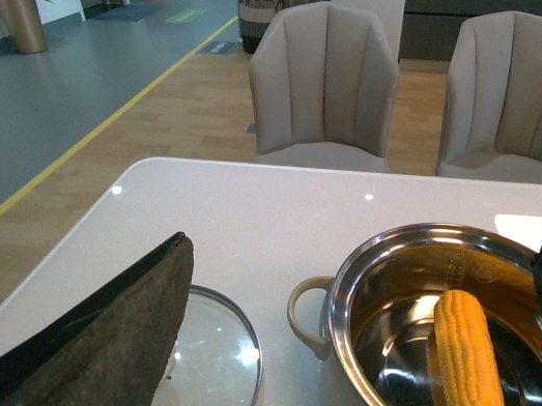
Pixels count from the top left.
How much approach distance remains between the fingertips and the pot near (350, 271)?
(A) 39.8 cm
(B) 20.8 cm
B

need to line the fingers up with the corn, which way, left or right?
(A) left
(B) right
B

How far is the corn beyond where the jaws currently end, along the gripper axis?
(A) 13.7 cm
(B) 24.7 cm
A

